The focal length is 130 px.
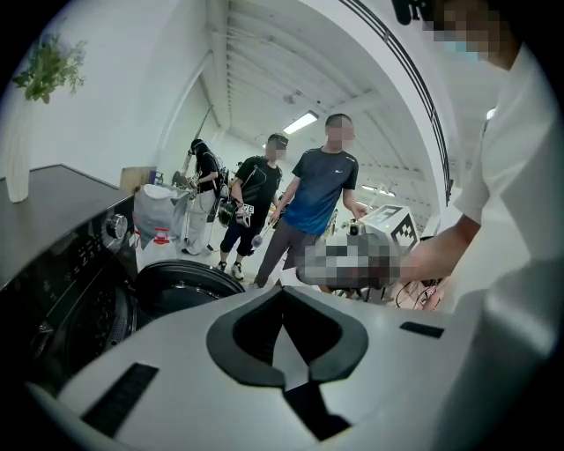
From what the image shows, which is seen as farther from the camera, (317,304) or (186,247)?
(186,247)

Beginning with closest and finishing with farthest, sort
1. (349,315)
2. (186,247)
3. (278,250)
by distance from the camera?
(349,315) < (278,250) < (186,247)

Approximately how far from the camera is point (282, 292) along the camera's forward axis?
0.325 feet

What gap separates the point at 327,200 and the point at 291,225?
0.36 metres

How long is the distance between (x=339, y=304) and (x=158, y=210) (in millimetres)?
1716

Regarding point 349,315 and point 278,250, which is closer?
point 349,315

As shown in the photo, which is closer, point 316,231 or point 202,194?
point 316,231

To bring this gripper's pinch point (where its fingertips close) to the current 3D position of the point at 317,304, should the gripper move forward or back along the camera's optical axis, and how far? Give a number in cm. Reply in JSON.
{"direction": "back", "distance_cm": 3.6}

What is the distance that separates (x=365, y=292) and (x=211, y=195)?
173.2 centimetres

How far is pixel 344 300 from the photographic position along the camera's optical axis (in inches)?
2.87

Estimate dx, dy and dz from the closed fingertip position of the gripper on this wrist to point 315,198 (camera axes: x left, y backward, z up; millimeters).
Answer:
(-252, -894, 259)

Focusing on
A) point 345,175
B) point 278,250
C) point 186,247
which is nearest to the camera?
point 345,175

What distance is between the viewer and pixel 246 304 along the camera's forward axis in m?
0.07

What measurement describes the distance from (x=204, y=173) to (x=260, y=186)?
813mm

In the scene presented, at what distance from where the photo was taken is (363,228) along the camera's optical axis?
0.761 feet

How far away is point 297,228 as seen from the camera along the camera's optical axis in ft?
3.58

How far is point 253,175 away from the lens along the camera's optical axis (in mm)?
1180

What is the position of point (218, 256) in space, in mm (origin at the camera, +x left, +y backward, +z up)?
(945, -1870, -481)

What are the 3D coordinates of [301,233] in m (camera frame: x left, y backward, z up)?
(-0.169, -1.099, -0.074)

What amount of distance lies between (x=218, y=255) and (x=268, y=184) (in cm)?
136.0

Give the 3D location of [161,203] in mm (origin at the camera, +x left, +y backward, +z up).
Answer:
(1252, -1103, 221)

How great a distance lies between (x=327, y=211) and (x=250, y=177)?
2.477 feet

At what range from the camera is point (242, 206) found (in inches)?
46.06

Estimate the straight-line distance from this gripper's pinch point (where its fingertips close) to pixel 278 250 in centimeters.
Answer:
110.8

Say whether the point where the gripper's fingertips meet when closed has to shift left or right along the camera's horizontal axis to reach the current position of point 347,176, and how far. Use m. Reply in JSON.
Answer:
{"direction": "right", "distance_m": 0.505}

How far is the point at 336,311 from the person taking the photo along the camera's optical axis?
0.207 ft

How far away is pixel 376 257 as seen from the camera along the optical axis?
0.19 m
